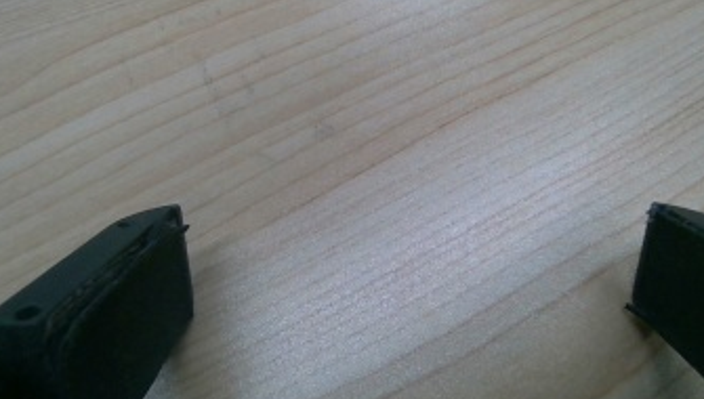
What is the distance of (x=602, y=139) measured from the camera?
0.113 meters

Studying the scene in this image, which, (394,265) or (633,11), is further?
(633,11)

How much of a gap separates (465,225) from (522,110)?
0.037m

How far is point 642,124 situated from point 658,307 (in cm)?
5.5

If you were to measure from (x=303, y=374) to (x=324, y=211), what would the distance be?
0.036 m

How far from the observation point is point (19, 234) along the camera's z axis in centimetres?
10.8

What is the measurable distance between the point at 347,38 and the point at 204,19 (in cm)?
4.3

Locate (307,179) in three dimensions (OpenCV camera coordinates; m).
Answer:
(-0.011, -0.005, 0.111)

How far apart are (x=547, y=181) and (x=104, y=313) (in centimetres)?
9.5

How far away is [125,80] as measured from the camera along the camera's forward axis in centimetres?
12.7

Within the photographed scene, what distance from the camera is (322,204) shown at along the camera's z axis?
0.108 metres

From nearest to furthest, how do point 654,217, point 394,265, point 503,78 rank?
point 654,217 < point 394,265 < point 503,78

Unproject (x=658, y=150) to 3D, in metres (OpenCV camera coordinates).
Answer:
(0.076, -0.012, 0.111)

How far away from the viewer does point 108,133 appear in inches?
4.70

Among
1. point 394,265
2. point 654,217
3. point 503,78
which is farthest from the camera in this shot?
point 503,78

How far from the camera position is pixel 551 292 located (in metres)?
0.097

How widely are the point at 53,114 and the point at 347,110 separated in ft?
0.258

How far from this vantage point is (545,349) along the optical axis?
9.2cm

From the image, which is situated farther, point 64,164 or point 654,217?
point 64,164

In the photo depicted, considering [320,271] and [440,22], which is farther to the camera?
[440,22]

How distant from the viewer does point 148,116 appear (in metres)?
0.121

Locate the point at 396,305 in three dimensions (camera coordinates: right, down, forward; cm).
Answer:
(0.9, 2.3, 9.7)

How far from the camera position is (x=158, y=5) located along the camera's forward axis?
0.139 meters
